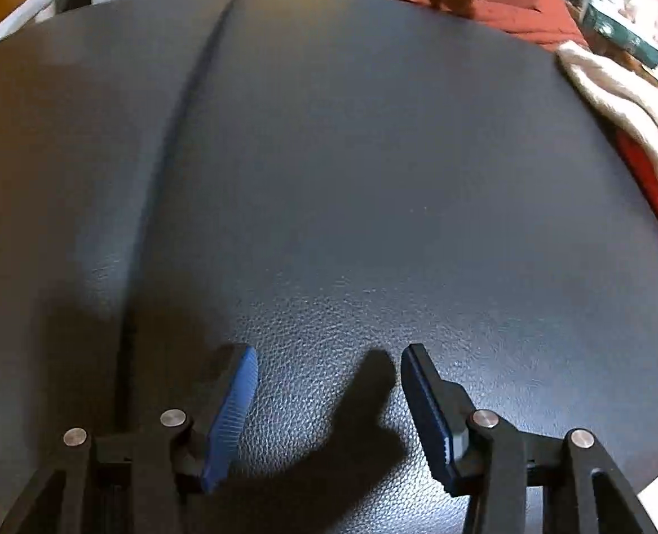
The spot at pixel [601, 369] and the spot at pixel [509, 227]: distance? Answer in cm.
Somewhere around 9.6 centimeters.

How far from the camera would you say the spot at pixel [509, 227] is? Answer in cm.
The depth is 16.5 centimeters.

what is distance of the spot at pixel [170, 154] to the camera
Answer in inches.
6.1 inches, roughly.

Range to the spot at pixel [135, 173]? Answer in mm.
Approximately 147 millimeters.

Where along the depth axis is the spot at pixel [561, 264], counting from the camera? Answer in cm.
Roughly 16.0 centimeters.

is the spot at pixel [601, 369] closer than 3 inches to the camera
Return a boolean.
false

